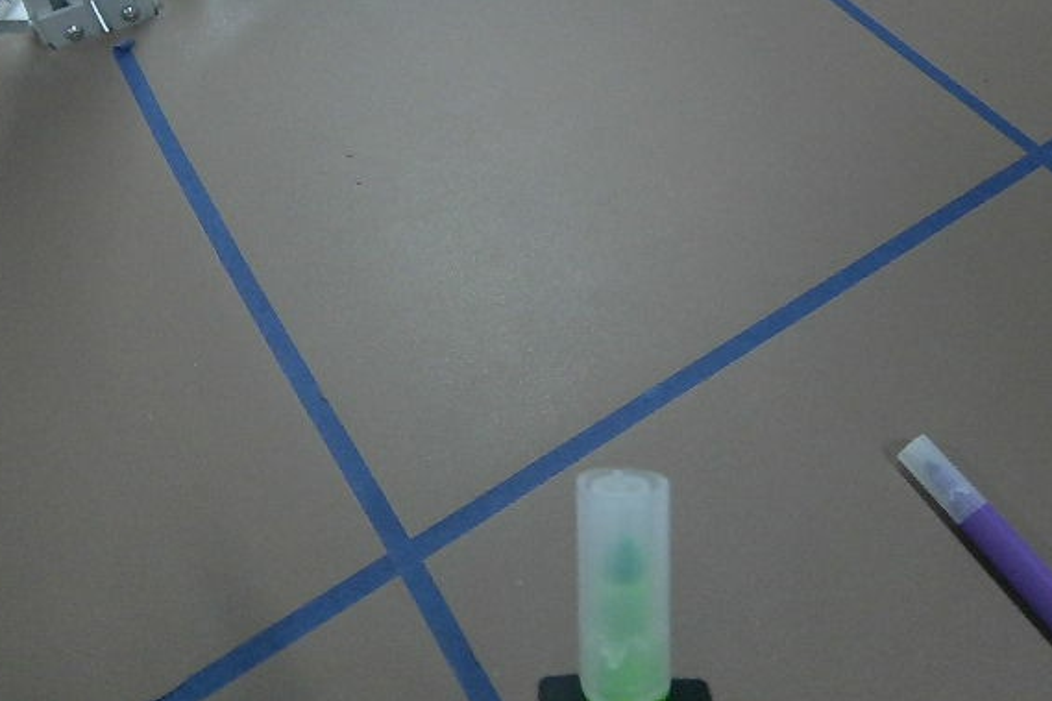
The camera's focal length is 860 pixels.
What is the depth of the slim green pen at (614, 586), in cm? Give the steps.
Actual size ~ 1.6 cm
Edge pixels: (578, 587), (670, 586)
Size in pixels = sqrt((670 - 578)**2 + (587 - 586)**2) = 92 px
Distance = focal length * actual size / size in pixels = 860 * 1.6 / 92 = 15.0 cm
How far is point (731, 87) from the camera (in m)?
0.499
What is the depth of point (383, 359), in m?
0.394
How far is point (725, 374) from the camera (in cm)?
39.2
